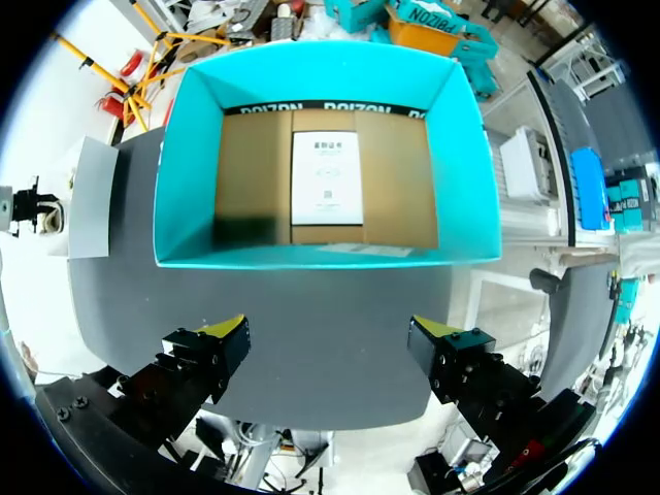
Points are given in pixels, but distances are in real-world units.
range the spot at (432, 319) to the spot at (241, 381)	39.2 centimetres
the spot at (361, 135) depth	34.2 centimetres
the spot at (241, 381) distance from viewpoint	34.9 centimetres
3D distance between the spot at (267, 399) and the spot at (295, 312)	21.6 centimetres
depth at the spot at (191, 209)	26.5 centimetres
